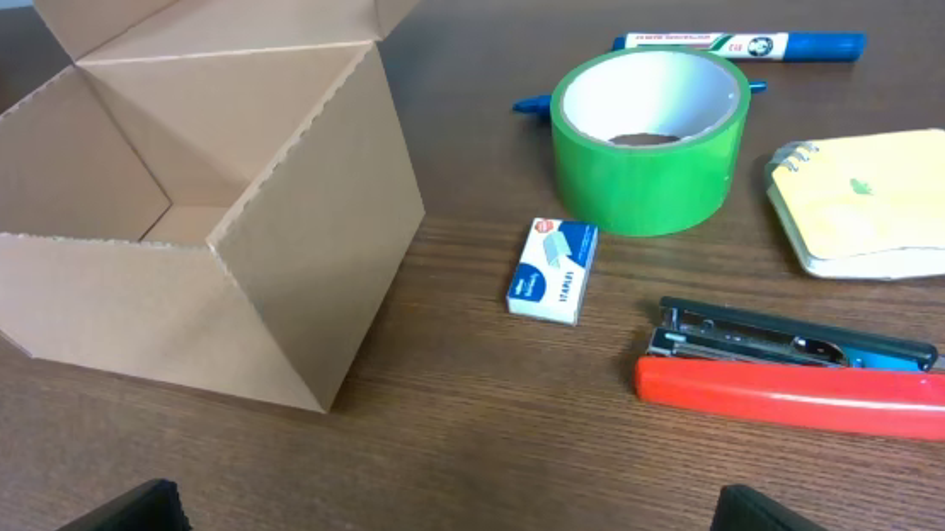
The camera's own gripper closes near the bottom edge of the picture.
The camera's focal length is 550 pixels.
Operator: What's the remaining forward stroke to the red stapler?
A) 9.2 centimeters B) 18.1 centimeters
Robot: A) 9.2 centimeters
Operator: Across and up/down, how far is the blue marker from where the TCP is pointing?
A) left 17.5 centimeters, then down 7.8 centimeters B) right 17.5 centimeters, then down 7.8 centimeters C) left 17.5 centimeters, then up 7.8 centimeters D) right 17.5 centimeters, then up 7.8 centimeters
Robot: D) right 17.5 centimeters, then up 7.8 centimeters
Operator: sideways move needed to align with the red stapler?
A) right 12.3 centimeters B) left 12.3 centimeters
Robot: A) right 12.3 centimeters
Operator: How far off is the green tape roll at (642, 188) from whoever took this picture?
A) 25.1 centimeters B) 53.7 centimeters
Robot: A) 25.1 centimeters
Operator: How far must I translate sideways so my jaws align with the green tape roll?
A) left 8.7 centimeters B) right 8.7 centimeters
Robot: B) right 8.7 centimeters
